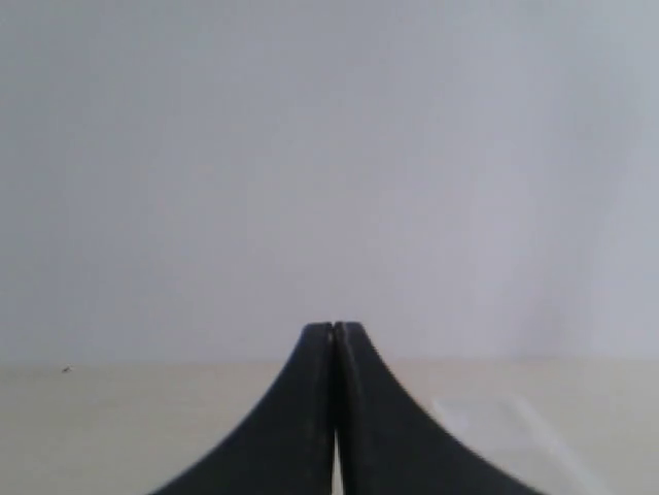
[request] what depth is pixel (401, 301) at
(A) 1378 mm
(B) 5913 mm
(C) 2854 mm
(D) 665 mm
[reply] (D)
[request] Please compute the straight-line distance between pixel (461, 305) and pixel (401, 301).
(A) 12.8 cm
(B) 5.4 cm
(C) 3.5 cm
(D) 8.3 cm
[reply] (D)
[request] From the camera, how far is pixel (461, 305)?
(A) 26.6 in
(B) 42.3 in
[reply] (A)
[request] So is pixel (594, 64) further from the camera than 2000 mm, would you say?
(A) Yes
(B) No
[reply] (B)
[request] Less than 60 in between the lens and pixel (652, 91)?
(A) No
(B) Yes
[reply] (B)
